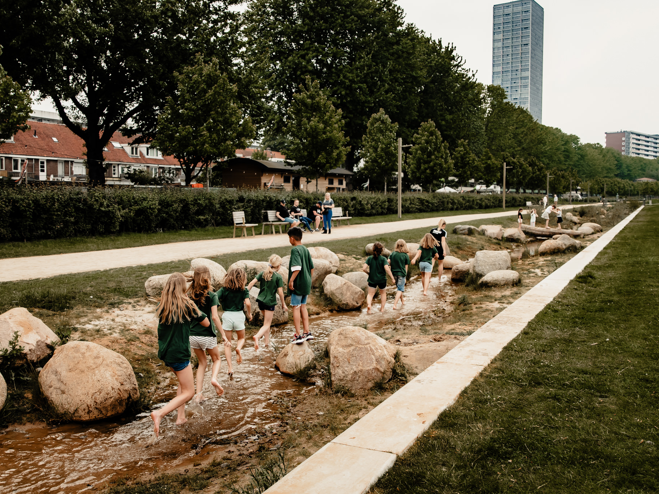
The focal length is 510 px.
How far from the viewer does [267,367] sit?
24.0ft

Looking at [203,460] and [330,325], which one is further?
[330,325]

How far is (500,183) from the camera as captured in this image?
73284 mm

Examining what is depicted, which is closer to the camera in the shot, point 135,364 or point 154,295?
point 135,364

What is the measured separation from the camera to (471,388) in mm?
5005

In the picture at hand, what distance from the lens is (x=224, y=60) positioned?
90.8ft

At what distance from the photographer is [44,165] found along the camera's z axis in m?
45.9

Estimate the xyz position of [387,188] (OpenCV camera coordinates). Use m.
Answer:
(5.26, -5.34, 46.28)

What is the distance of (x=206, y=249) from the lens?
1469 centimetres

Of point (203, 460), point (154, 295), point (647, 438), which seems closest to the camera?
point (647, 438)

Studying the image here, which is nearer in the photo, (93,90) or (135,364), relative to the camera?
(135,364)

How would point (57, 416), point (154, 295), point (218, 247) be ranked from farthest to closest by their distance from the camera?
point (218, 247) → point (154, 295) → point (57, 416)

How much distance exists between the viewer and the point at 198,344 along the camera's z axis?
19.6 ft

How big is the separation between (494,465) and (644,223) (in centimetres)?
3533

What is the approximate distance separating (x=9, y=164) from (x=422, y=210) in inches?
1367

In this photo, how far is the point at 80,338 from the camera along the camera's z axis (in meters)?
7.17

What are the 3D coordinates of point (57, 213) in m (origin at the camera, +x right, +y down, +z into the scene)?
(-8.09, -0.99, 15.07)

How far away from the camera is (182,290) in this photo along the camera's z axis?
5252 millimetres

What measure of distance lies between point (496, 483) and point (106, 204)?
1567 centimetres

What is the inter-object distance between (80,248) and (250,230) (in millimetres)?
7675

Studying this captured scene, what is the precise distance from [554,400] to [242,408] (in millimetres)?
3341

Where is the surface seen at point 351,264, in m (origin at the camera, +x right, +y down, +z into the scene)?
(0.61, 0.50, 14.47)

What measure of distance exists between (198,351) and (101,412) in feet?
4.00
